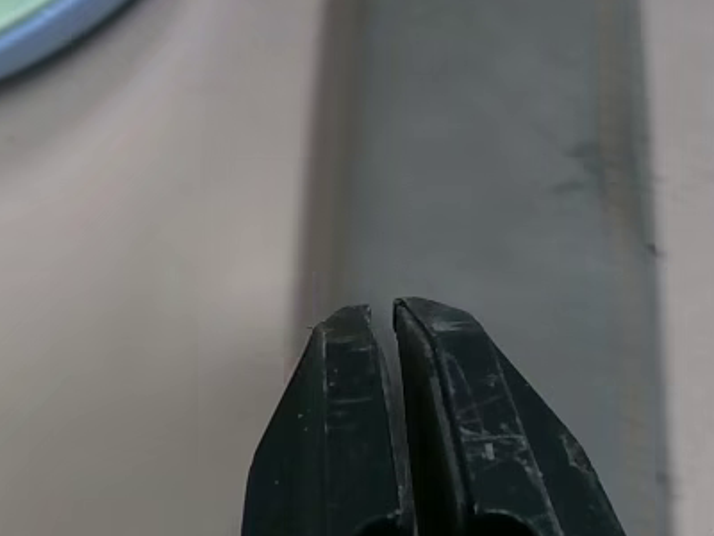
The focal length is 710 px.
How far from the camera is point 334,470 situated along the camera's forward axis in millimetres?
65

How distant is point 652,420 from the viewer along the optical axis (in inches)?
4.30

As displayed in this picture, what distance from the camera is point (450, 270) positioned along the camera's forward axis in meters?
0.11

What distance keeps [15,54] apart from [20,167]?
0.03m

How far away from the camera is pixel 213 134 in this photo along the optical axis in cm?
16.9

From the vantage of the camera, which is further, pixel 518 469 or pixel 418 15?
pixel 418 15

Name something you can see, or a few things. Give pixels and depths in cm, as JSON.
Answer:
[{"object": "grey case", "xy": [500, 120], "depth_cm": 11.9}]

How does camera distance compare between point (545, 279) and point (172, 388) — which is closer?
point (545, 279)

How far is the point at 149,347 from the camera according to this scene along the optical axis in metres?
0.16

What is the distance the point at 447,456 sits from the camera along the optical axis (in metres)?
0.07

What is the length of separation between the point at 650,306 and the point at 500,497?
62 millimetres

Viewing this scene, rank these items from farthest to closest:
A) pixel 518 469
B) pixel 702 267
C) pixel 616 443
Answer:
pixel 702 267
pixel 616 443
pixel 518 469

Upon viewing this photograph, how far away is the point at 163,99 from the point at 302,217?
0.05 meters

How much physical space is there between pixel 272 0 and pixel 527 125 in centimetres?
8.9

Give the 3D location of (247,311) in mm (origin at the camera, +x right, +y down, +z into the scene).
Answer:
(-24, 9, 152)

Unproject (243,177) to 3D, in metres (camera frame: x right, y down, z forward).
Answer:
(-0.027, -0.021, 0.163)

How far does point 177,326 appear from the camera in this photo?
15.6cm

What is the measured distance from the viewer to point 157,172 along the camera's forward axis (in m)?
0.17
